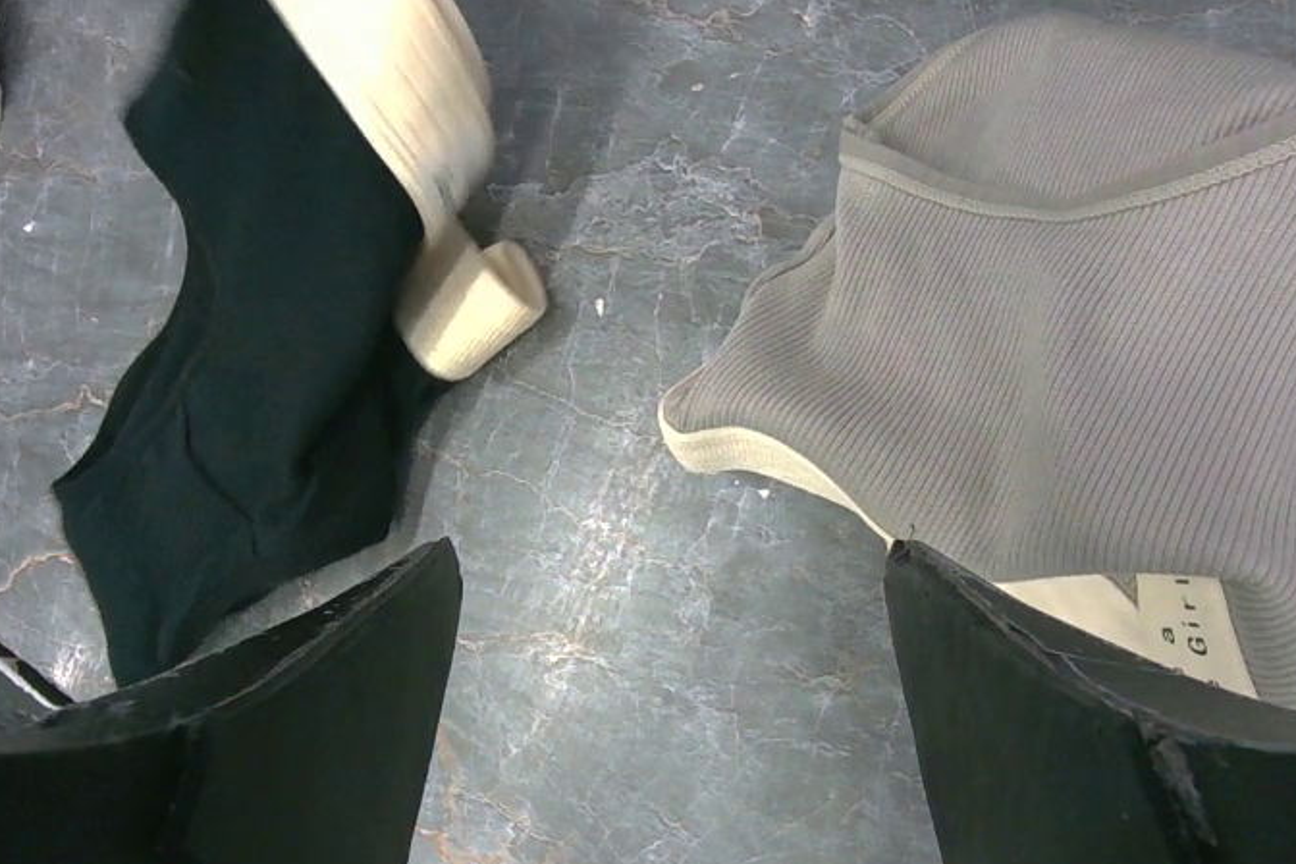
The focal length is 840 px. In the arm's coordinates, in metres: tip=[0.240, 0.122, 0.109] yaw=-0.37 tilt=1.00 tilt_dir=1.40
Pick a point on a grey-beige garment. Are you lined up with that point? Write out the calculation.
Grey-beige garment: pixel (1119, 346)
Going straight down, the gripper lands at: (777, 548)
Offset right in the picture ≈ 0.081 m
Offset up in the picture ≈ 0.041 m
Picture right, in the arm's axes = (cos(yaw), sin(yaw)) = (cos(-0.37), sin(-0.37)) = (0.932, -0.362)
Picture up, in the arm's axes = (-sin(yaw), cos(yaw)) = (0.362, 0.932)
Move = offset right · picture right + offset up · picture up = 0.081 · (0.932, -0.362) + 0.041 · (0.362, 0.932) = (0.090, 0.009) m
Goal = tip + move = (0.240, 0.122) + (0.090, 0.009) = (0.330, 0.131) m
Length of the move = √(0.090² + 0.009²) = 0.090 m
Lined up (within 0.02 m)? 0.090 ≥ 0.02, so no
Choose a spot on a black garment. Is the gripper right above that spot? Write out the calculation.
Black garment: pixel (232, 485)
Going straight down, the gripper lands at: (777, 548)
Offset right in the picture ≈ -0.165 m
Offset up in the picture ≈ 0.019 m
Picture right, in the arm's axes = (cos(yaw), sin(yaw)) = (cos(-0.37), sin(-0.37)) = (0.932, -0.362)
Picture up, in the arm's axes = (-sin(yaw), cos(yaw)) = (0.362, 0.932)
Move = offset right · picture right + offset up · picture up = -0.165 · (0.932, -0.362) + 0.019 · (0.362, 0.932) = (-0.147, 0.077) m
Goal = tip + move = (0.240, 0.122) + (-0.147, 0.077) = (0.093, 0.199) m
Length of the move = √((-0.147)² + 0.077²) = 0.166 m
Lined up (within 0.02 m)? 0.166 ≥ 0.02, so no
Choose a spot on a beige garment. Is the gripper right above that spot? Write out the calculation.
Beige garment: pixel (392, 51)
Going straight down, the gripper lands at: (777, 548)
Offset right in the picture ≈ -0.086 m
Offset up in the picture ≈ 0.128 m
Picture right, in the arm's axes = (cos(yaw), sin(yaw)) = (cos(-0.37), sin(-0.37)) = (0.932, -0.362)
Picture up, in the arm's axes = (-sin(yaw), cos(yaw)) = (0.362, 0.932)
Move = offset right · picture right + offset up · picture up = -0.086 · (0.932, -0.362) + 0.128 · (0.362, 0.932) = (-0.034, 0.150) m
Goal = tip + move = (0.240, 0.122) + (-0.034, 0.150) = (0.206, 0.272) m
Length of the move = √((-0.034)² + 0.150²) = 0.154 m
Lined up (within 0.02 m)? 0.154 ≥ 0.02, so no
